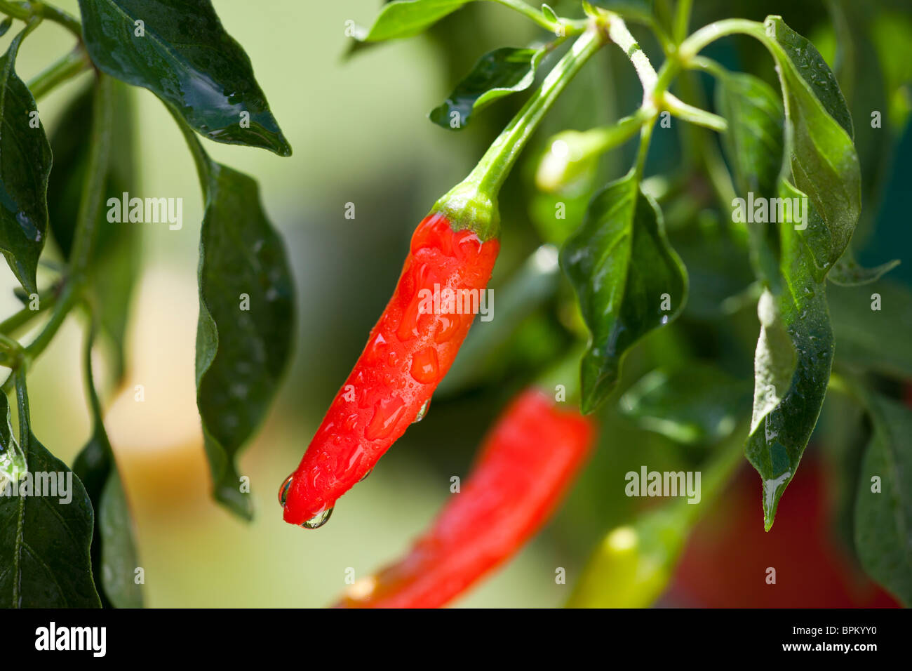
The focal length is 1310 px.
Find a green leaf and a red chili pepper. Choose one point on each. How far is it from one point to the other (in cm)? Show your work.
Green leaf: at (239, 319), depth ≈ 22.4 cm
Red chili pepper: at (394, 369), depth ≈ 17.9 cm
Difference across the image ≈ 2.9 cm
Depth difference = 22.4 - 17.9 = 4.5 cm
Total distance = √(difference across the image² + depth difference²) = √(2.9² + 4.5²) = 5.4 cm
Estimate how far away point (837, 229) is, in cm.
16.9
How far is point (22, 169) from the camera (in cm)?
17.9
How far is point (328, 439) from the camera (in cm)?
18.0
